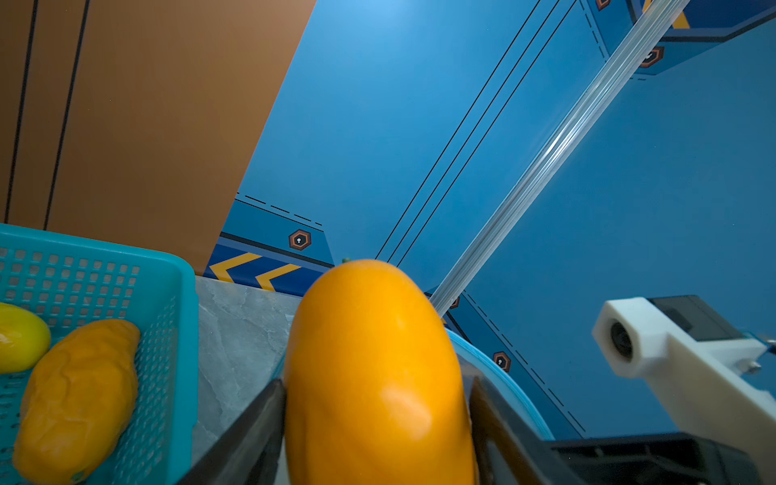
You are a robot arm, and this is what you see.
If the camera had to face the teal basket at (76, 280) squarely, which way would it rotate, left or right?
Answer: left
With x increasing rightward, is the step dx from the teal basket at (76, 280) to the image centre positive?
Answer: yes
